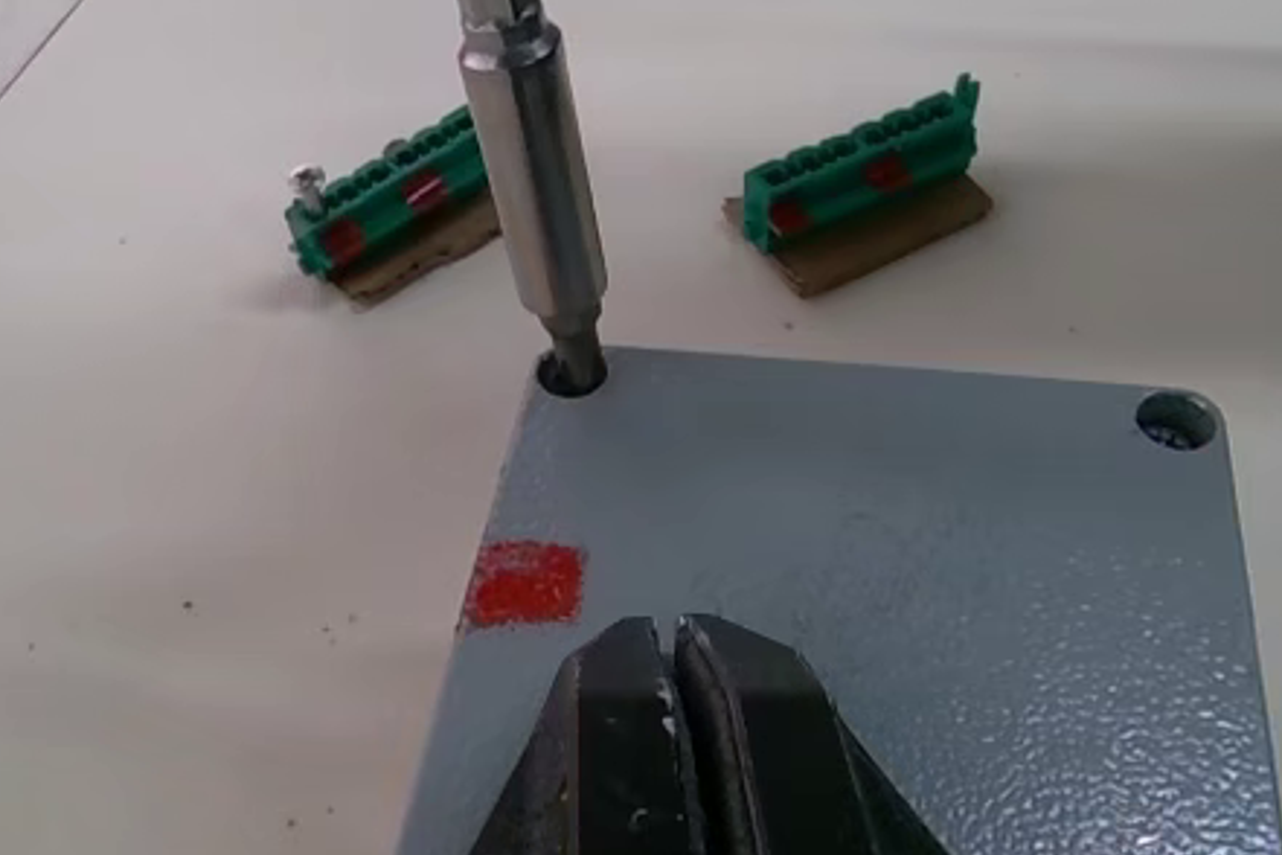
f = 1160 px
(1) Give an estimate of the overall length of the green connector block at (832, 178). A rough figure will do.
Solution: 2 inches
